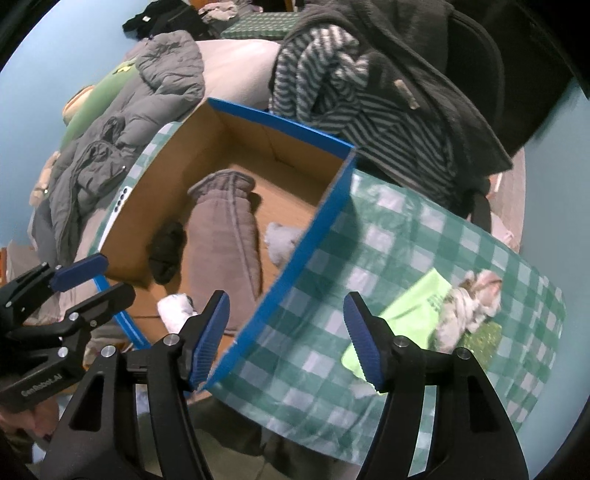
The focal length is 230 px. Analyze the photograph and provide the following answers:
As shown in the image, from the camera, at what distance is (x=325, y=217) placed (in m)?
0.227

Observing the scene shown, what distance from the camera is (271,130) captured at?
0.255m

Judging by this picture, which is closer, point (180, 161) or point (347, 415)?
point (347, 415)

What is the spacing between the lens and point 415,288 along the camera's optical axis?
0.809ft

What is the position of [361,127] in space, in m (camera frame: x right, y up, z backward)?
(0.164, 0.242, -0.433)

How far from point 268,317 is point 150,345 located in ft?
0.499

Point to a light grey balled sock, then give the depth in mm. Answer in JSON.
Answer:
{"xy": [282, 238], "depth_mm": 244}

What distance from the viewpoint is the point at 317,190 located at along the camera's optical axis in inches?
12.20

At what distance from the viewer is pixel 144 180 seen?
0.844 ft

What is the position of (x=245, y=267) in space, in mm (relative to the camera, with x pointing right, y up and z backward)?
(-49, -35, -274)

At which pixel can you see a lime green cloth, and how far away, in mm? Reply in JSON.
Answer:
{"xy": [413, 314], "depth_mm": 243}

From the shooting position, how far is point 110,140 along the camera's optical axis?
2.404 ft

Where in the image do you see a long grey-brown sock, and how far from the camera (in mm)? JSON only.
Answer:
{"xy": [225, 236], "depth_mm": 271}

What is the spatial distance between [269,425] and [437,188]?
0.571 metres

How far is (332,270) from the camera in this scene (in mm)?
281

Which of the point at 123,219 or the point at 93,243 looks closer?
the point at 123,219

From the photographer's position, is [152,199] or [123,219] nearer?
[123,219]

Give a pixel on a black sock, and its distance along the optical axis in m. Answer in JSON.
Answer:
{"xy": [166, 249], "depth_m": 0.299}

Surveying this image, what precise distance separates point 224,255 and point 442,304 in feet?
0.936

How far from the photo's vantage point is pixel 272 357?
26.7 centimetres

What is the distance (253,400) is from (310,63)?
548mm

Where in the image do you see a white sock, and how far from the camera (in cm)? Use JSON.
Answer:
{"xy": [175, 307], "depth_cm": 26.6}
